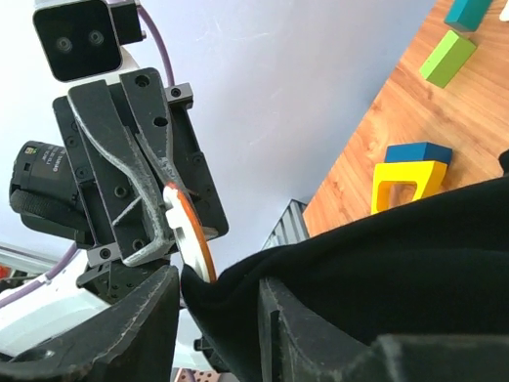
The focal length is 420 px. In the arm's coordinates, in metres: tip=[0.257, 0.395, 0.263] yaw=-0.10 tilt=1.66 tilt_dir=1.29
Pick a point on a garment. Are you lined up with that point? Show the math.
Garment: at (432, 275)
Where the gripper would land, going straight down: right of the image
Error right in the image ≈ 0.036 m, after correcting for the viewing angle (in raw pixels, the point is left of the landing spot)
Error up in the image ≈ -0.006 m
Image right, in the arm's axes = (cos(yaw), sin(yaw)) = (cos(-0.10), sin(-0.10)) = (0.995, -0.100)
Image up, in the arm's axes = (-sin(yaw), cos(yaw)) = (0.100, 0.995)
Move = error right * image right + error up * image up = 0.036 * (0.995, -0.100) + (-0.006) * (0.100, 0.995) = (0.035, -0.010) m
New position = tip + move = (0.257, 0.395) + (0.035, -0.010) = (0.292, 0.385) m
Distance to move = sqrt(0.035^2 + (-0.010)^2) = 0.036 m
Lined up (within 0.02 m)? 0.036 >= 0.02, so no
